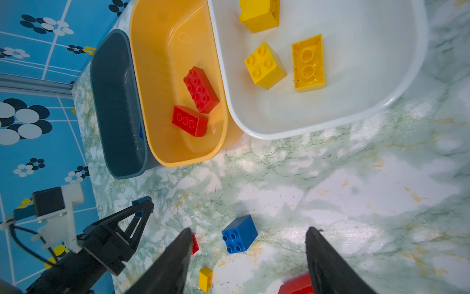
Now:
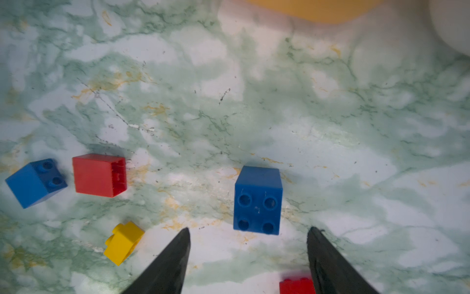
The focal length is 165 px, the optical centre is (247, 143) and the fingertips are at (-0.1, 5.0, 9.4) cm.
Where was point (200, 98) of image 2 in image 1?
[208, 194]
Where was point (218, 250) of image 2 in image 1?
[246, 272]
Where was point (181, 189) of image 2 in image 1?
[217, 241]
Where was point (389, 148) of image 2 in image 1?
[291, 181]
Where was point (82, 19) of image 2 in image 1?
[166, 182]
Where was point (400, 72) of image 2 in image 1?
[273, 144]
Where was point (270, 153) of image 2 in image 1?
[243, 207]
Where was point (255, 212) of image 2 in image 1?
[240, 240]
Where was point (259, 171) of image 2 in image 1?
[241, 218]
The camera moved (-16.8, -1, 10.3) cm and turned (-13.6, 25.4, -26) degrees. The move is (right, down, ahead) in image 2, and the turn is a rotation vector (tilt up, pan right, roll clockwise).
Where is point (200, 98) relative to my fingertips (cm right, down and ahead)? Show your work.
Same point in image 1: (208, 194)
Lens distortion: small
Without the rotation = (208, 194) rotated by (13.6, -25.4, 26) degrees = (105, 116)
Shift in x = 105 - 200 = -95 px
Pixels from centre = 105 - 247 = -142 px
Depth = (focal length · move right - pixels from centre · move ahead) / shift = (165 · (-16.8) - (-142) · 10.3) / (-95) = (-2772 - (-1462.6)) / (-95) = -1309.4 / (-95) = 13.8 cm
Right of the camera ≈ -4.0 cm
Down from the camera ≈ -3.6 cm
From the fingertips = (right, down, depth) - fingertips = (-4.0, -3.6, 13.8) - (-0.1, 5.0, 9.4) = (-3.9, -8.6, 4.4) cm
Is that point where the fingertips would close? no
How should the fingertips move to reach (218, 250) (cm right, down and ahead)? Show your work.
Same point in image 1: (246, 272)
Lens distortion: small
Without the rotation = (246, 272) rotated by (13.6, -25.4, 26) degrees = (123, 205)
Shift in x = 123 - 218 = -95 px
Pixels from centre = 123 - 247 = -124 px
Depth = (focal length · move right - pixels from centre · move ahead) / shift = (165 · (-16.8) - (-124) · 10.3) / (-95) = (-2772 - (-1277.2)) / (-95) = -1494.8 / (-95) = 15.7 cm
Right of the camera ≈ -2.8 cm
Down from the camera ≈ 9.6 cm
From the fingertips = (right, down, depth) - fingertips = (-2.8, 9.6, 15.7) - (-0.1, 5.0, 9.4) = (-2.7, 4.6, 6.3) cm
Is that point where the fingertips would close? no
